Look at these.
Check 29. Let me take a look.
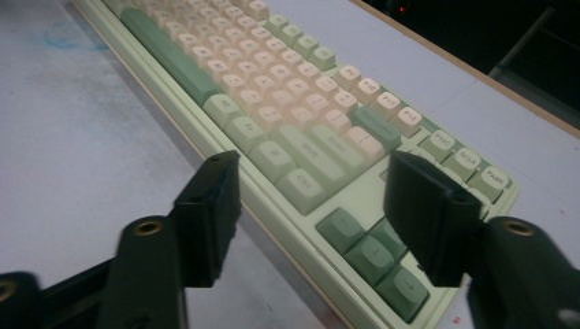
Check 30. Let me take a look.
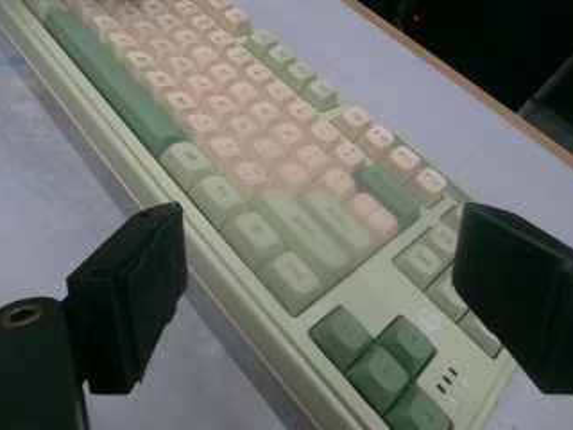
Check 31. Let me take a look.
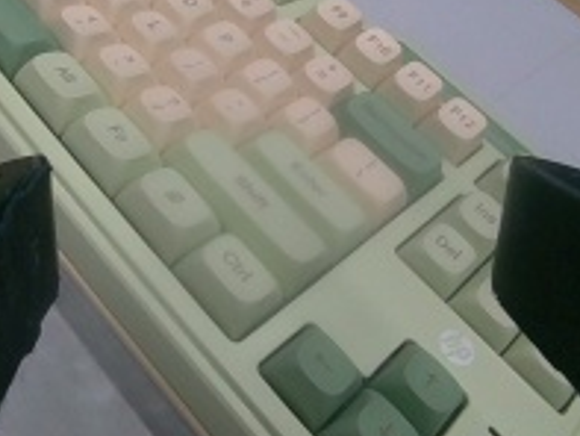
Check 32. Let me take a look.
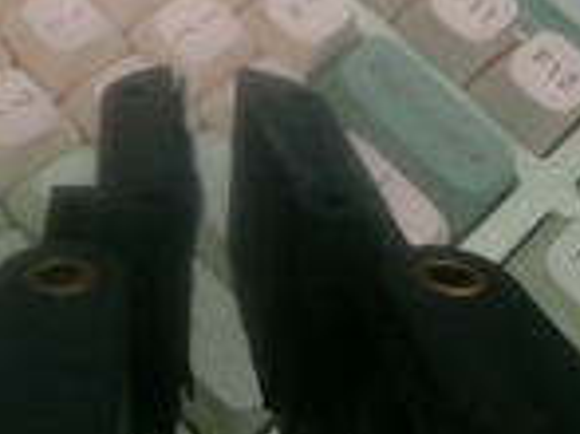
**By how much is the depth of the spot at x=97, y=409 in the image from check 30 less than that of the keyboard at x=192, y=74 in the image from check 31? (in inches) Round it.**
2

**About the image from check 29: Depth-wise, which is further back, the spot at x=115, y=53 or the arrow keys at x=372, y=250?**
spot at x=115, y=53

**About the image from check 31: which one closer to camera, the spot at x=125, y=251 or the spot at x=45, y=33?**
spot at x=125, y=251

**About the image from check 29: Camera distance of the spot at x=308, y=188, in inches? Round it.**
6

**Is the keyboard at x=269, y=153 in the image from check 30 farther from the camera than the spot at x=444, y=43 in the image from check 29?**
no

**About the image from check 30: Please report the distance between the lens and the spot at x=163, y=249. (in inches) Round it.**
3

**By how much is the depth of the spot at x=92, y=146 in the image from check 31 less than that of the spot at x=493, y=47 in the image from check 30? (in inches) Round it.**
54

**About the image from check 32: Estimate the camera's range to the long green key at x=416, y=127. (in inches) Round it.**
6

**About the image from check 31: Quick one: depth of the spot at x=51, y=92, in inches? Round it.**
6

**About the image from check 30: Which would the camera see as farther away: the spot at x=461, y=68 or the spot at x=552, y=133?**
spot at x=461, y=68

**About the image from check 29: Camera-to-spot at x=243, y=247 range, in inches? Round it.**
6

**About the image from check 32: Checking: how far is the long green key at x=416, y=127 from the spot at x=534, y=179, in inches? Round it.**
1

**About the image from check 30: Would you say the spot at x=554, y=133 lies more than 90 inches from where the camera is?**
no

